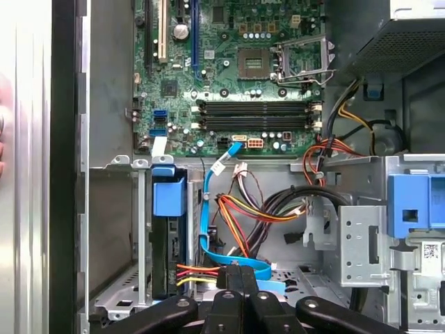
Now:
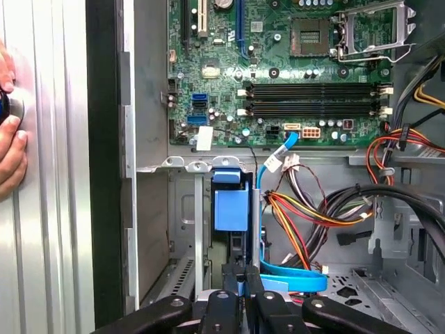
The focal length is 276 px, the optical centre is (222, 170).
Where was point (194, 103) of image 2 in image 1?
[155, 118]
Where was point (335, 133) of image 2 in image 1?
[276, 144]
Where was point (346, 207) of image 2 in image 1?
[287, 207]
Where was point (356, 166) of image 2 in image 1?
[297, 172]
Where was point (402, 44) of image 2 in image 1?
[326, 69]
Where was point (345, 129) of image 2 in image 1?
[284, 140]
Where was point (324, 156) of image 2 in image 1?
[269, 164]
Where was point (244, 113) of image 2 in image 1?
[197, 126]
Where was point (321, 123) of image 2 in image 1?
[264, 135]
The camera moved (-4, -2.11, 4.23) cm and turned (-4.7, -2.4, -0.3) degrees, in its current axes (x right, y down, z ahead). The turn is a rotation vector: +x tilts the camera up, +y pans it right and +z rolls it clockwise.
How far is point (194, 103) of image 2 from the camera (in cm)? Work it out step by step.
Match in image 1: (155, 118)
Lens distortion: small
Without the rotation = (155, 118) rotated by (4.7, 2.4, 0.3) degrees = (166, 94)
Shift in x = 166 - 194 = -28 px
Pixels from centre = 166 - 222 = -56 px
Depth = (focal length · move right - pixels from centre · move ahead) / shift = (276 · (-4) - (-56) · 4.23) / (-28) = (-1104 - (-236.88)) / (-28) = -867.12 / (-28) = 31.0 cm
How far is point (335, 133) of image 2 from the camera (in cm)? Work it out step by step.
Match in image 1: (276, 144)
Lens distortion: small
Without the rotation = (276, 144) rotated by (4.7, 2.4, 0.3) degrees = (289, 121)
Shift in x = 289 - 335 = -46 px
Pixels from centre = 289 - 222 = 67 px
Depth = (focal length · move right - pixels from centre · move ahead) / shift = (276 · (-4) - 67 · 4.23) / (-46) = (-1104 - 283.41) / (-46) = -1387.41 / (-46) = 30.2 cm
